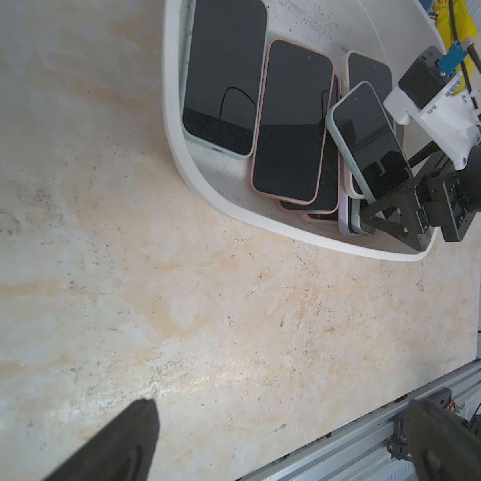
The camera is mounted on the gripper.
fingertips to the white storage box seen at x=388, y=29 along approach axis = 37 cm.
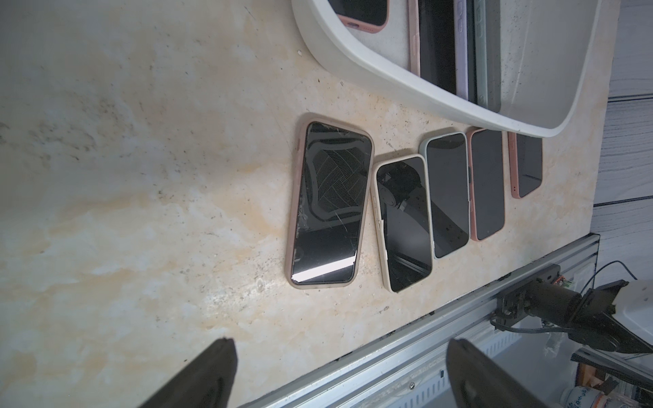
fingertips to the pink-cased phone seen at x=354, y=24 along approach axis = 20 cm.
